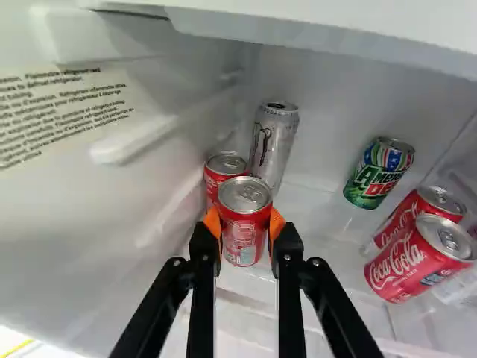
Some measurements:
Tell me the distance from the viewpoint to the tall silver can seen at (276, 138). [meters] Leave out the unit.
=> 0.254
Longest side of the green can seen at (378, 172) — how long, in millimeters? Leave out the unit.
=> 127
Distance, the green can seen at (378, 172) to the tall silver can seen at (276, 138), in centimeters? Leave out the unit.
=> 18.1
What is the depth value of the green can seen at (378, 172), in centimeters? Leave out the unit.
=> 28.6
